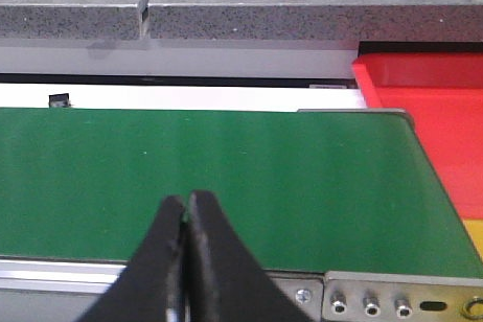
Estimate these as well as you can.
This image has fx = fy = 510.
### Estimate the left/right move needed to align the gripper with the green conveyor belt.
right by 75 millimeters

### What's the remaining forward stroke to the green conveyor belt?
157 millimeters

